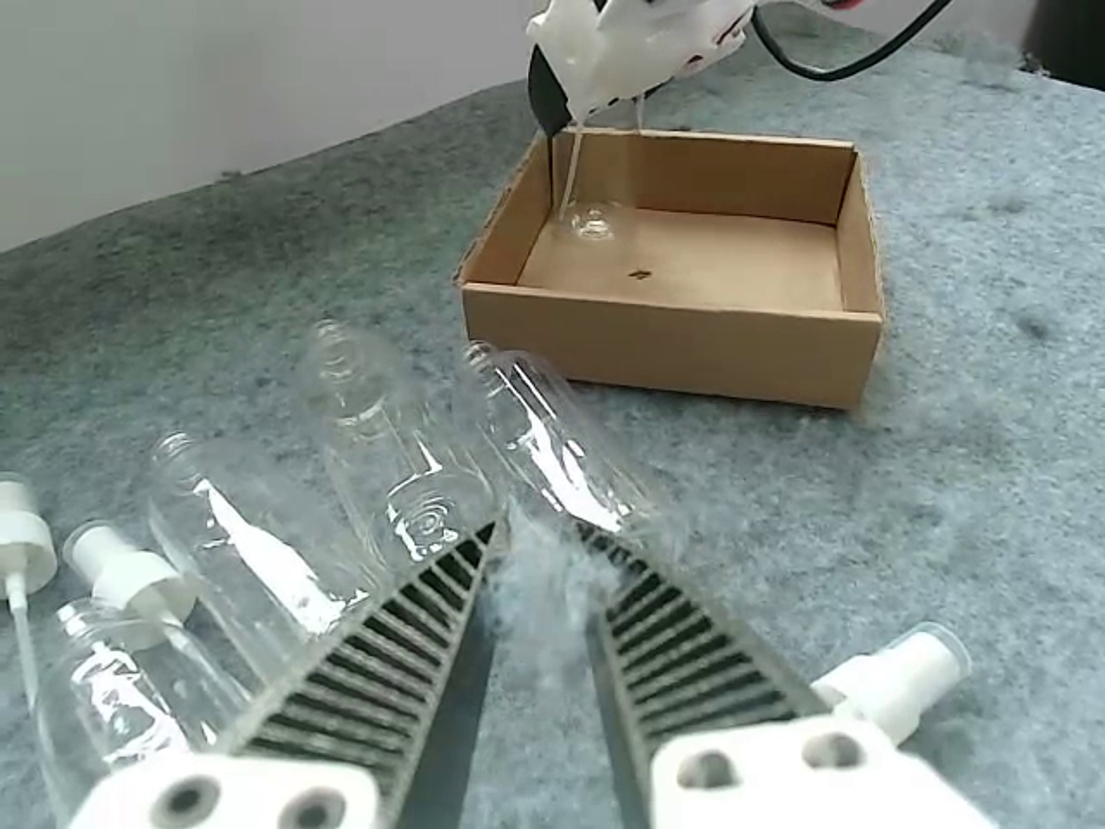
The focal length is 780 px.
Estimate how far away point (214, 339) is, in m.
0.34
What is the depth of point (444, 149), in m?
0.47
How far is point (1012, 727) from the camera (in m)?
0.20
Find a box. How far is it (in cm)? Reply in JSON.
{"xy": [691, 353], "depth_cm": 28.6}
